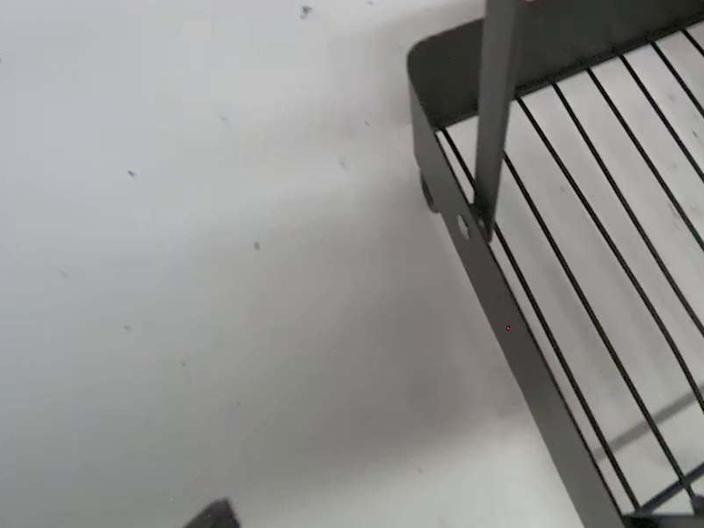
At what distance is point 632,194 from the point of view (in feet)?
0.76

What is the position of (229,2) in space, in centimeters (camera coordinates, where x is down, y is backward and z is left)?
(-12.1, -30.2, 5.6)

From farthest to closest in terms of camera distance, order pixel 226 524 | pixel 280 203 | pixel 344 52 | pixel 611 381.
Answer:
pixel 344 52, pixel 280 203, pixel 611 381, pixel 226 524

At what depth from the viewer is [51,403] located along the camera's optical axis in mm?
249

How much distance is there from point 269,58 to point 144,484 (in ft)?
0.56

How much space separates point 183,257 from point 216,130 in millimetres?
55

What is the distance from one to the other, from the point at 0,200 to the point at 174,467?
0.418 ft

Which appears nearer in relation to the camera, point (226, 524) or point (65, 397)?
point (226, 524)

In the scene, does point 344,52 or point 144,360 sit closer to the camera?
point 144,360

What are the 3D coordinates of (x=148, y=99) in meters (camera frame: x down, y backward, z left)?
(-0.070, -0.289, 0.085)

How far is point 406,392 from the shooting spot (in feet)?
0.75

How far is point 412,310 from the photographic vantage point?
0.778 ft

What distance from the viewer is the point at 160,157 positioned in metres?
0.28

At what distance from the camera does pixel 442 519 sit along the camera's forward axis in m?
0.21

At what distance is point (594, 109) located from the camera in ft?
0.81

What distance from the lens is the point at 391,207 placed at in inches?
9.95

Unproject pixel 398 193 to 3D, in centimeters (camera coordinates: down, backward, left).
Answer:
(-2.9, -25.4, -2.1)

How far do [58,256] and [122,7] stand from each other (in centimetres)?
11.8

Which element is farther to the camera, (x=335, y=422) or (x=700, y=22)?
(x=700, y=22)

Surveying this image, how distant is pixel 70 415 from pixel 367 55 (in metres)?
0.17

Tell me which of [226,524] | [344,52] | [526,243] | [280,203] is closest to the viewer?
[226,524]

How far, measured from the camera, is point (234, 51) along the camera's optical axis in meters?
0.29

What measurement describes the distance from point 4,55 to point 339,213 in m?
0.17
